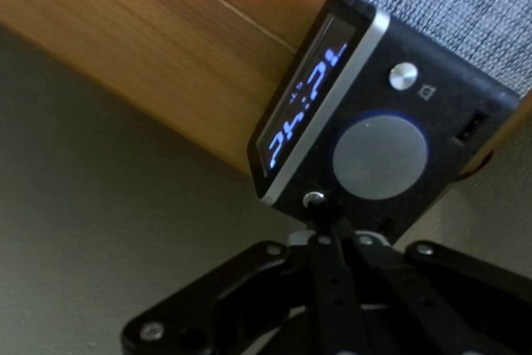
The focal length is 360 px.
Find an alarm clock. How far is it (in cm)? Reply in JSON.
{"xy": [379, 153], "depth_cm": 15.4}
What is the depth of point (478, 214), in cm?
30.5
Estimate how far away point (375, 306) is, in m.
0.098
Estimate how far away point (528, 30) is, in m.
0.186
